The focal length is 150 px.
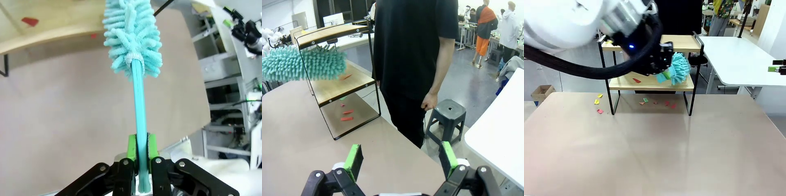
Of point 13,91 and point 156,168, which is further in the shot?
point 13,91

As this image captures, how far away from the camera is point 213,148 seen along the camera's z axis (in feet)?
5.99

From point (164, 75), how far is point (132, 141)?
489 mm

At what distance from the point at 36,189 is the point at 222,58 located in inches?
72.60

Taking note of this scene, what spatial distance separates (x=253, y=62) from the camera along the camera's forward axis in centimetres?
129.6

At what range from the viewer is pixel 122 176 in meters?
0.09

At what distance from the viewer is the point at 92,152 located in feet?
1.46

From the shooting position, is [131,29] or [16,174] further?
[16,174]

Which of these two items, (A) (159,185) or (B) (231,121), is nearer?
(A) (159,185)

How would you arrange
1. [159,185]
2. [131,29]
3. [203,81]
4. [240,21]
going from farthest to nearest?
1. [203,81]
2. [240,21]
3. [131,29]
4. [159,185]

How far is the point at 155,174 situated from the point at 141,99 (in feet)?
0.22

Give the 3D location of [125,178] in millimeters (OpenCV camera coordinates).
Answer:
(-4, 53, 89)

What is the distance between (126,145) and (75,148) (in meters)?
0.17

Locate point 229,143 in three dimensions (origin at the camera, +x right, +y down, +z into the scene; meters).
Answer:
(1.766, 0.800, 2.181)

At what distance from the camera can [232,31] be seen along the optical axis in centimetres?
39.9

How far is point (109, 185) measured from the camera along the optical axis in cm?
9.6

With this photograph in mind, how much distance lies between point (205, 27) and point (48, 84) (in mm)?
2577

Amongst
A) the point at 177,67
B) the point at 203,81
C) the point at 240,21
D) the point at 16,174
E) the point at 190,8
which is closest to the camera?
the point at 16,174

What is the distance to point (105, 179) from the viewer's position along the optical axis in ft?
0.31

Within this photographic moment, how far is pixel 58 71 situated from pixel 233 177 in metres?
0.68

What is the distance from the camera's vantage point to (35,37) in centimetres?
25.6

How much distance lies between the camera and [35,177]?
356 mm

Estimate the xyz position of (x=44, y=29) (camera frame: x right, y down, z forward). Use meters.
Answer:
(-0.189, -0.151, 0.265)
